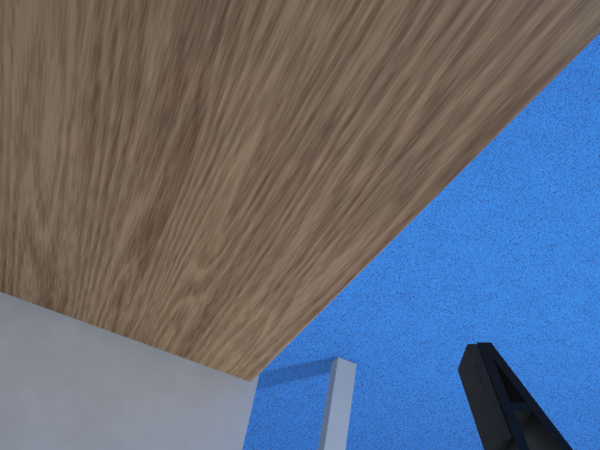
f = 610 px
<question>To get my fingers lined up with the spot at pixel (x=341, y=204), which way and how far do I move sideways?</question>
<answer>right by 8.9 cm</answer>
<question>Tool tip moves 10 cm along its heading. Still short of the spot at pixel (x=341, y=204) afterwards? (yes/no)</question>
<answer>yes</answer>
<question>What is the remaining forward travel for the fingers to reach the spot at pixel (x=23, y=39)?</question>
<answer>31.1 cm</answer>
<question>Along the gripper's pointing direction, how far is the fingertip plane from the spot at pixel (x=275, y=5)?</question>
<answer>26.4 cm</answer>
<question>What is the lateral distance, with direction, from the gripper tips to the spot at pixel (x=275, y=5)?</question>
<answer>right by 3.2 cm</answer>
